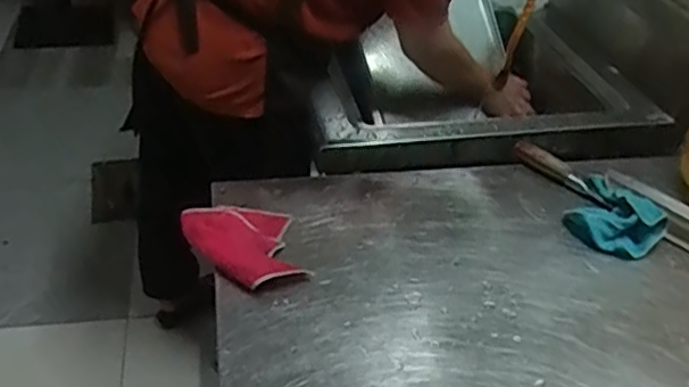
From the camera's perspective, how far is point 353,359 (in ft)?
2.311

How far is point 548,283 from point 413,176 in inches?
10.20

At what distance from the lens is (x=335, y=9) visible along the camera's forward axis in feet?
3.595

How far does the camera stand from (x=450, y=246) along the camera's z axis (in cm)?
85.4

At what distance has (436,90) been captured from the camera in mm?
1339

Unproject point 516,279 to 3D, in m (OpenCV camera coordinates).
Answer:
(0.208, 0.103, 0.813)

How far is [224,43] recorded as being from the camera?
113.4cm

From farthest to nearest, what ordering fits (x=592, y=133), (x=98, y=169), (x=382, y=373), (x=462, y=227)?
(x=98, y=169) → (x=592, y=133) → (x=462, y=227) → (x=382, y=373)

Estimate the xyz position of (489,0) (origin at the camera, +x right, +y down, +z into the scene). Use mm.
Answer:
(314, -417, 1459)

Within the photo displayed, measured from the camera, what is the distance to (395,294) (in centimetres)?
78.2

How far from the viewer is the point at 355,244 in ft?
2.778

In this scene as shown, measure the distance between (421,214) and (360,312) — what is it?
0.636 feet

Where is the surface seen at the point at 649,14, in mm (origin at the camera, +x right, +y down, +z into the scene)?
(529, -310, 1169)

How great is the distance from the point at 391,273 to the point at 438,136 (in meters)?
0.317

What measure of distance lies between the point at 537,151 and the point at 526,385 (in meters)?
0.404

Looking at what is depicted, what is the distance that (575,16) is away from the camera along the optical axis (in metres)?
1.356

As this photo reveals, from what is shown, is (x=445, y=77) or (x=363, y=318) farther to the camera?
(x=445, y=77)

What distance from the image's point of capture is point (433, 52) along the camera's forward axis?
1195 mm

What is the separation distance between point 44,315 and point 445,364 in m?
1.423

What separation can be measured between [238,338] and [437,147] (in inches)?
19.11

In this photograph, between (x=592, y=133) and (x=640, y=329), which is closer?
(x=640, y=329)

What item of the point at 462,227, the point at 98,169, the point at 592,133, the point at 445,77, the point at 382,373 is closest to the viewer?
the point at 382,373

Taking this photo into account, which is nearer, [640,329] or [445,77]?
[640,329]
